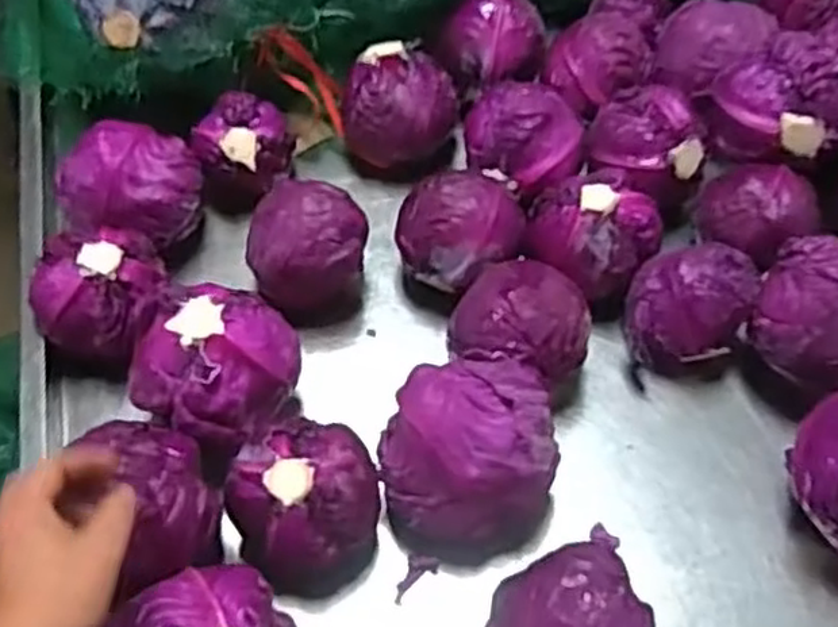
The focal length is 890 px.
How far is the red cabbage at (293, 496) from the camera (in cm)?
66.6
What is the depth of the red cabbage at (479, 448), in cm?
66.3
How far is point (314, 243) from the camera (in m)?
0.750
